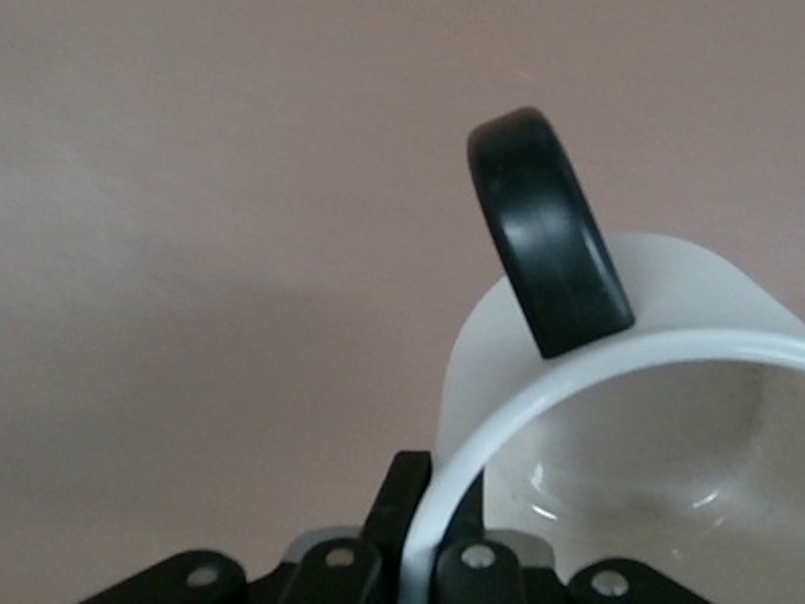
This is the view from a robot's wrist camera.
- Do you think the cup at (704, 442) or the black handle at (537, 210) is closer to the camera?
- The black handle
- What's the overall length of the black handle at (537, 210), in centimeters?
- 3.9 cm
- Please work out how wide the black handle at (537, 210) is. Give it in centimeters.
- 1.6 cm
